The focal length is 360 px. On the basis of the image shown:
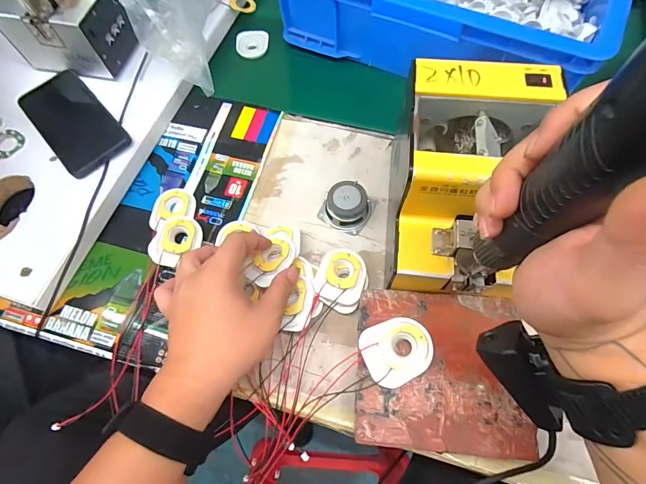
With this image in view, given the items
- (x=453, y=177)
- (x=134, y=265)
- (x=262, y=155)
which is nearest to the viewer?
(x=453, y=177)

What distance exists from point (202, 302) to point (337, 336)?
14.5 centimetres

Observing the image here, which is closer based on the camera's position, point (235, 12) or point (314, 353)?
point (314, 353)

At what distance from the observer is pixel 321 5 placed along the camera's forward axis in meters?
0.482

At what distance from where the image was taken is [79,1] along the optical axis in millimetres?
426

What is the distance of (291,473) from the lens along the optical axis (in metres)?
0.938

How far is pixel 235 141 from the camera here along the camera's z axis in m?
0.472

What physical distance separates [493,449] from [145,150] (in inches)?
19.13

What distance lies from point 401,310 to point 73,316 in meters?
0.340

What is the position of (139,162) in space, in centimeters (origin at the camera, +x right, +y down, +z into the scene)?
(-23.0, -10.0, 45.2)

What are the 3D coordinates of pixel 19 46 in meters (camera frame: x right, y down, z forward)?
(-0.382, -0.246, 0.454)

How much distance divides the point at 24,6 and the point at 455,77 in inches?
19.16

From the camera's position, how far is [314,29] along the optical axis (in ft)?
1.701

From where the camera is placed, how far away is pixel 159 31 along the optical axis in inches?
15.35

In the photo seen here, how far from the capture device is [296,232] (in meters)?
0.398

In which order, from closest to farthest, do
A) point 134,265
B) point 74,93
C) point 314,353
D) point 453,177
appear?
point 453,177, point 314,353, point 134,265, point 74,93

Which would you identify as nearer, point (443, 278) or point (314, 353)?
point (443, 278)

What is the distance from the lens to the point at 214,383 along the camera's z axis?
266 millimetres

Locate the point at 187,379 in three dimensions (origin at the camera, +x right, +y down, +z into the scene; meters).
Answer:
(-0.098, 0.099, 0.260)

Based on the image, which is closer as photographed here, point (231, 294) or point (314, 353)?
point (231, 294)

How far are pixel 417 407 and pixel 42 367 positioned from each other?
0.536 m

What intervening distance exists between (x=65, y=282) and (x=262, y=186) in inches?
9.33

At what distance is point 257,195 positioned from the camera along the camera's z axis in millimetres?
439
